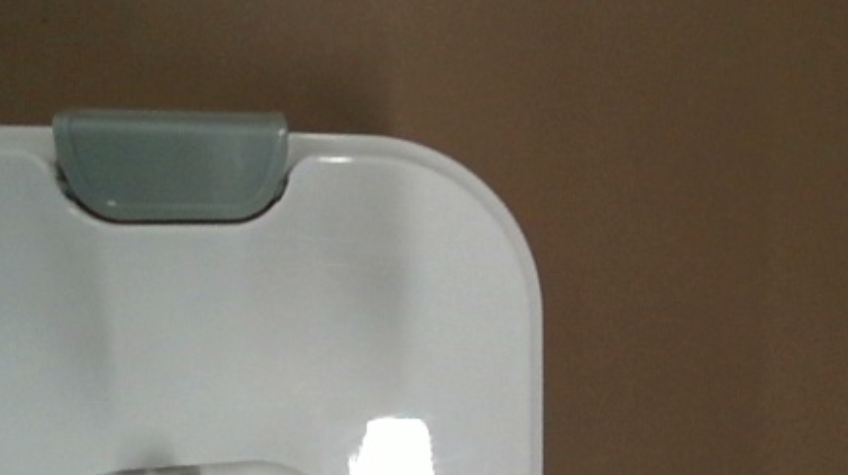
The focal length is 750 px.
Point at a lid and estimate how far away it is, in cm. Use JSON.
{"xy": [26, 365], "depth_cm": 21.9}
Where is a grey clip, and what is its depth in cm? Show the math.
Pixel: (138, 167)
Edges: (59, 166), (286, 166)
Apparent span = 286 - 59 = 227 px
Real span: about 6.2 cm
Depth = focal length * real span / apparent span = 750 * 6.2 / 227 = 20.5 cm
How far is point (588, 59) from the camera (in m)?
0.408
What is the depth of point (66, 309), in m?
0.219
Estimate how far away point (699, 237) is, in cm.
43.7
